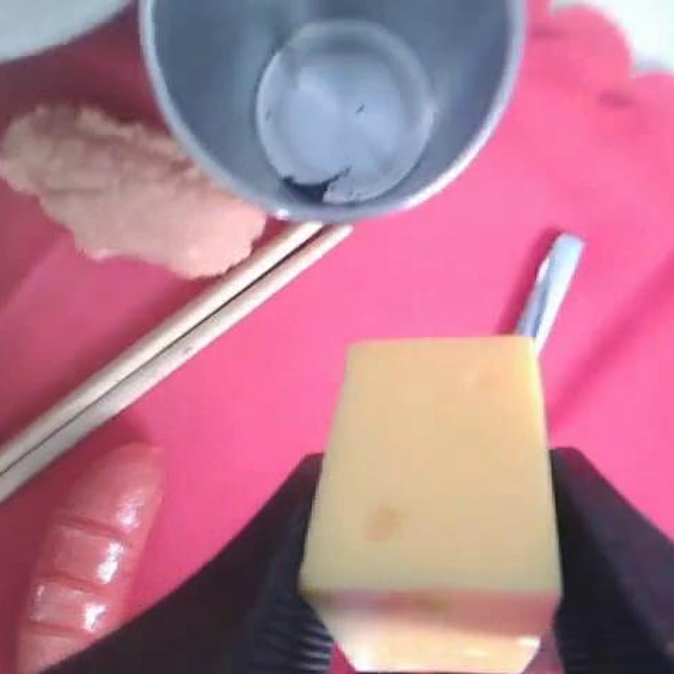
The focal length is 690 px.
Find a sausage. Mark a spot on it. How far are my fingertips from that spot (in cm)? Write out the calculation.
Where the fingertips would meet: pixel (439, 503), depth: about 12.0 cm
Sausage: pixel (94, 539), depth: about 20.6 cm
Ahead = object depth - fingertip depth = 20.6 - 12.0 = 8.6 cm
Right of the fingertips: about -10.1 cm
Down from the fingertips: about 3.4 cm
Straight-line distance = sqrt(ahead^2 + right^2 + down^2) = sqrt(8.6^2 + (-10.1)^2 + 3.4^2) = 13.7 cm
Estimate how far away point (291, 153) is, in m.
0.222
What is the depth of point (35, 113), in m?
0.190
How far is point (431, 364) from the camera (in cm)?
10.5
